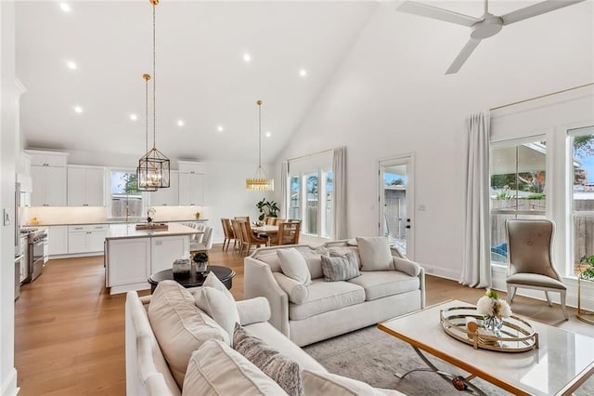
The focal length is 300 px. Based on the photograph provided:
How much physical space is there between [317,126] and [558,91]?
17.1 ft

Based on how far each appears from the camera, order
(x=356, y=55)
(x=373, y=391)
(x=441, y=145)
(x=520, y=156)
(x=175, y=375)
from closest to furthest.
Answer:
(x=373, y=391), (x=175, y=375), (x=520, y=156), (x=441, y=145), (x=356, y=55)

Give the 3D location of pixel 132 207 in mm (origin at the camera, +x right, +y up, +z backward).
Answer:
(-4501, -266, -8180)

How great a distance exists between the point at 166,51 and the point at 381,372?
20.2 ft

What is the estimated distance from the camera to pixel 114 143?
7.86 metres

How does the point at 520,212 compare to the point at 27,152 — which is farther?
the point at 27,152

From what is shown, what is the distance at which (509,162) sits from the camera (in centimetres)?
461

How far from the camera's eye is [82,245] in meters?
7.20

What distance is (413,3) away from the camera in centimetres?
260

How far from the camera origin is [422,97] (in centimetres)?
553

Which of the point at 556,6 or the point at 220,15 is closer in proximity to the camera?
the point at 556,6

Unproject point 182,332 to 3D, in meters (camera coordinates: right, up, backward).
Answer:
(-0.51, -0.60, -1.33)

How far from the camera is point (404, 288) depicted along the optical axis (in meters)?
3.40

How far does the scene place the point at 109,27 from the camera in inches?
198

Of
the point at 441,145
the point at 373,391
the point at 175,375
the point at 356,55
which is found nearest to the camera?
the point at 373,391

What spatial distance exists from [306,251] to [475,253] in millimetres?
2917

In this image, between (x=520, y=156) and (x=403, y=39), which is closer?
(x=520, y=156)

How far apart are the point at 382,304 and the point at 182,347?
8.13 ft

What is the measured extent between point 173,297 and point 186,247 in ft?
11.5

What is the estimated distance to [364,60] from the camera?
655 centimetres

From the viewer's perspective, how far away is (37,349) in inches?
109

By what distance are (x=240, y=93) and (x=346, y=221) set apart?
4.00 metres

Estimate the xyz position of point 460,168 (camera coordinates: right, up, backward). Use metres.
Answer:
(2.73, 0.49, -4.99)
